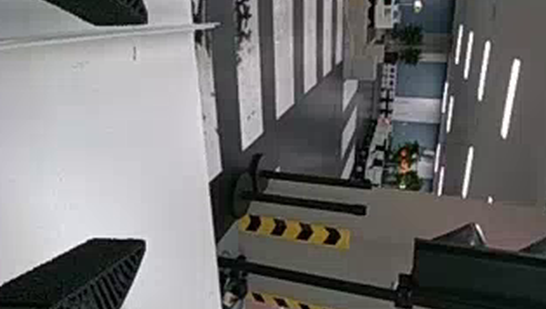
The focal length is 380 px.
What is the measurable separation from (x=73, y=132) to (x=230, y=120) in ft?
6.801

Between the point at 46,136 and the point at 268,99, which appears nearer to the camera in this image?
the point at 46,136

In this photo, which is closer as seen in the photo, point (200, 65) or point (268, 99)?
point (200, 65)

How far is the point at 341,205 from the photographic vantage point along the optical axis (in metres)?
2.430

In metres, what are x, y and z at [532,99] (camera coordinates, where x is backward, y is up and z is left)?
(-4.641, 0.702, -3.335)

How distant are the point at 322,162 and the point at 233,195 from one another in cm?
306.6

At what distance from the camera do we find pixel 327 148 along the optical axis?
5.753 meters

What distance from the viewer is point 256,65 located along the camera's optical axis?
274.6 cm

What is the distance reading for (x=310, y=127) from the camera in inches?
179.10

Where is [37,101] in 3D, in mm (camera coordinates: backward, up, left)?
(-349, 49, 216)

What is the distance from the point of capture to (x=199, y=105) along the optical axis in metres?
0.613

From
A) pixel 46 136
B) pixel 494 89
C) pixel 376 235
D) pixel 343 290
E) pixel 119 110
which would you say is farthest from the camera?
pixel 494 89

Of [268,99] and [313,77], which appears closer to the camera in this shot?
[268,99]

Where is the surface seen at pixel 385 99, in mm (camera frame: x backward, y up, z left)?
(-13682, 2032, -4152)

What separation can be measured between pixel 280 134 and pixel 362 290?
2.008 meters

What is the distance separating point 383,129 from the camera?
11.987 m

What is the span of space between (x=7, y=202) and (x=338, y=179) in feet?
8.503

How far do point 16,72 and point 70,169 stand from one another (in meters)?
0.111

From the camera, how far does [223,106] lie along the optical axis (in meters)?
2.345

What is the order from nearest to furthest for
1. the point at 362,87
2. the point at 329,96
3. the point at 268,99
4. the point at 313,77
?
the point at 268,99
the point at 313,77
the point at 329,96
the point at 362,87

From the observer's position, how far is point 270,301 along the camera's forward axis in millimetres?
2884

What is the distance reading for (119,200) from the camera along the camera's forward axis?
1.538 feet

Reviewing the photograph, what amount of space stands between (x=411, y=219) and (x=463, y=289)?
1.101 m
